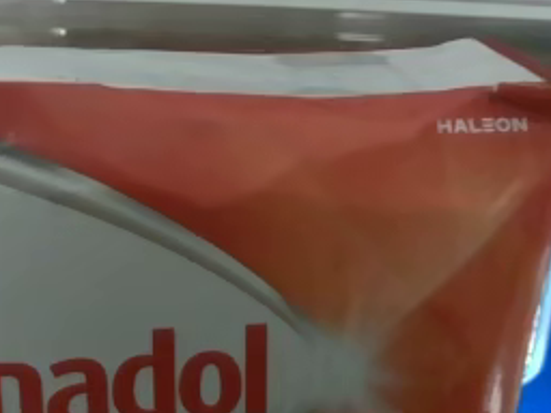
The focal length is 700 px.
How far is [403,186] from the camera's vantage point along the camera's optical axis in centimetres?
6.1

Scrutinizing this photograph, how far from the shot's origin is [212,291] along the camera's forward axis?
0.194 feet

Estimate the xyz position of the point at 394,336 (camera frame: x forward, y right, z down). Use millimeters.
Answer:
(64, 10, 12)

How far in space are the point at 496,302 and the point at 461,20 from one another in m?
0.084

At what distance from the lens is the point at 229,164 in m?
0.057

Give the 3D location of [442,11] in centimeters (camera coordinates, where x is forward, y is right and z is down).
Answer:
(13.5, 3.1, -3.6)

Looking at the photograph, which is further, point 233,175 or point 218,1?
point 218,1

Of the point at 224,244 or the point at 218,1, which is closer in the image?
the point at 224,244

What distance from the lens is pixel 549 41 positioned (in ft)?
0.454

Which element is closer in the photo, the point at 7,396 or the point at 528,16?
the point at 7,396

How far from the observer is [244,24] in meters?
0.131

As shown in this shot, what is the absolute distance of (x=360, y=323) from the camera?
0.063 meters

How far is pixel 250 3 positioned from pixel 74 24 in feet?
0.110

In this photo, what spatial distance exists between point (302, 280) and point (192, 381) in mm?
13

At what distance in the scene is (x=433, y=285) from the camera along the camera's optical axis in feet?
0.208

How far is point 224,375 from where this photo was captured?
6.1 cm

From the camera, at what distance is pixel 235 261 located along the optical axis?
0.194ft

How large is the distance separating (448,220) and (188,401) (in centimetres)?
2.8

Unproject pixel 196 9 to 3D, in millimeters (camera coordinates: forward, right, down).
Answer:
(131, -15, -37)
